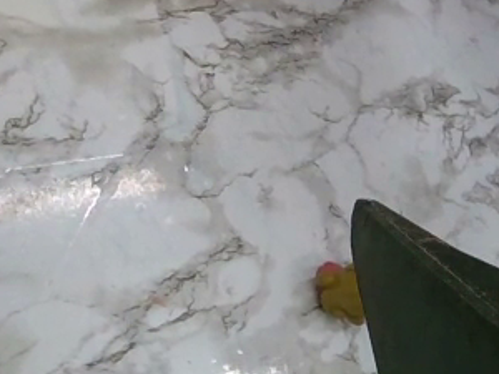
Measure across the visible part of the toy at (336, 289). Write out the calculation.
Real span ≈ 3.8 cm
Opposite edges: (331, 263), (344, 322)
Span in the image = √((344 − 331)² + (322 − 263)²) = 60 px
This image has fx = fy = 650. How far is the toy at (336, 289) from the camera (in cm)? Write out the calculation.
Distance from the camera = focal length × real span ÷ span in the image = 650 × 3.8 ÷ 60 = 41.2 cm
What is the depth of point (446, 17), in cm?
60.4
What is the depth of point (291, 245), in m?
0.44
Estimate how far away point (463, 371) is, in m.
0.09
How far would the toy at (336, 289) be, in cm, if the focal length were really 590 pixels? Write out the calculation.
Distance from the camera = focal length × real span ÷ span in the image = 590 × 3.8 ÷ 60 = 37.4 cm
